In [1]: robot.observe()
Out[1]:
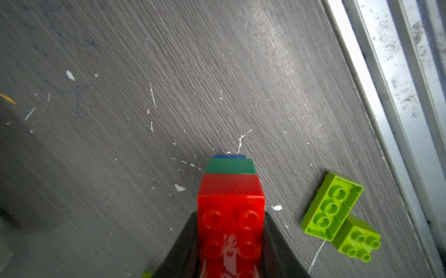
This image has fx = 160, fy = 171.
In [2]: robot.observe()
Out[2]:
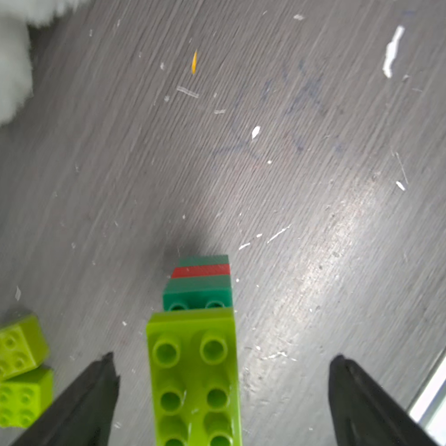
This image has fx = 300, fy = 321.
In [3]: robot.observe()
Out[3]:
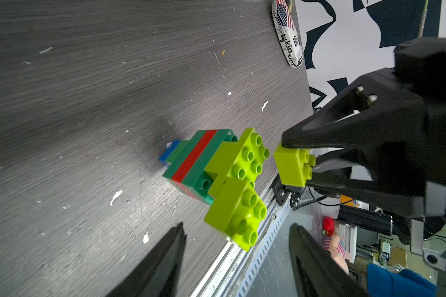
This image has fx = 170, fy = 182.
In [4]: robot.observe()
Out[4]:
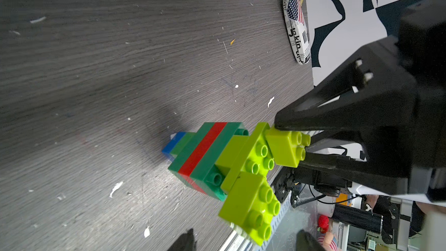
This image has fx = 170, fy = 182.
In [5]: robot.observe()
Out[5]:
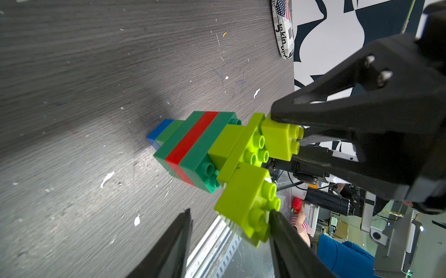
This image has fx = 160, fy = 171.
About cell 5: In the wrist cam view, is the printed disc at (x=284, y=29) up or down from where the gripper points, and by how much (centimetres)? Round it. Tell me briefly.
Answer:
That's 13cm up, gripper frame.
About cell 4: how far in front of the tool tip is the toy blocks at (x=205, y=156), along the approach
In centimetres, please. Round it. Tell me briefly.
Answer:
Around 7cm to go.
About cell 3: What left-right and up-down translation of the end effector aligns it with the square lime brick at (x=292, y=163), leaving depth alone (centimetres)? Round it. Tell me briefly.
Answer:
Jog 4cm right and 2cm up.
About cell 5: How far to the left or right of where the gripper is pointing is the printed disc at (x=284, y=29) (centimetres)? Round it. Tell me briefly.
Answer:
Best guess: 14cm right.
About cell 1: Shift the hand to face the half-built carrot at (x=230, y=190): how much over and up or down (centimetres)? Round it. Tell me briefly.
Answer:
The move is 0cm right and 3cm up.
